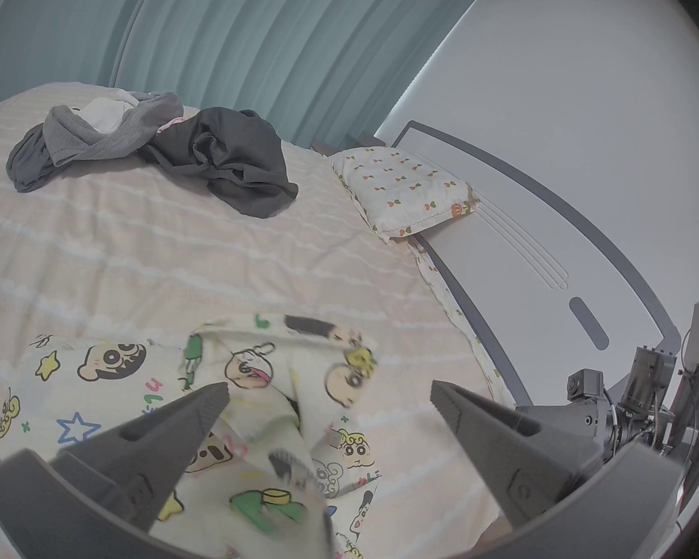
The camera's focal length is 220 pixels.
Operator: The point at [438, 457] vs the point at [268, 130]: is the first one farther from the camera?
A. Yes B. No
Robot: B
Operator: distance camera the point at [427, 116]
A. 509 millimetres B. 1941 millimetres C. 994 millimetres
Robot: C
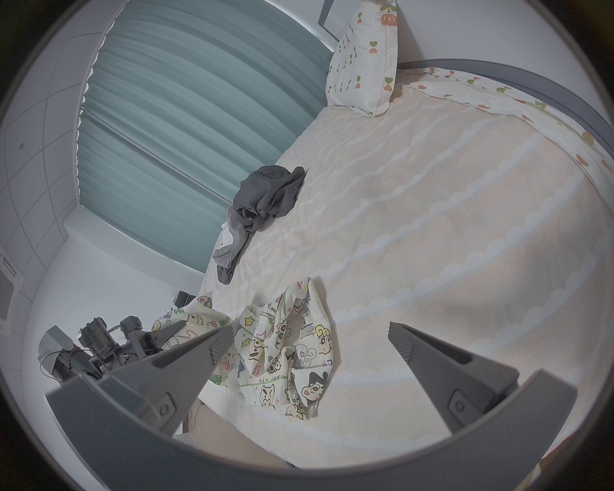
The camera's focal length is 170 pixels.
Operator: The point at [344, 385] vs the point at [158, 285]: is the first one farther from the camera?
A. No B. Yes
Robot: A
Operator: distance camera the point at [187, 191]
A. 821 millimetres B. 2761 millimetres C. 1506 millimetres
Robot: C
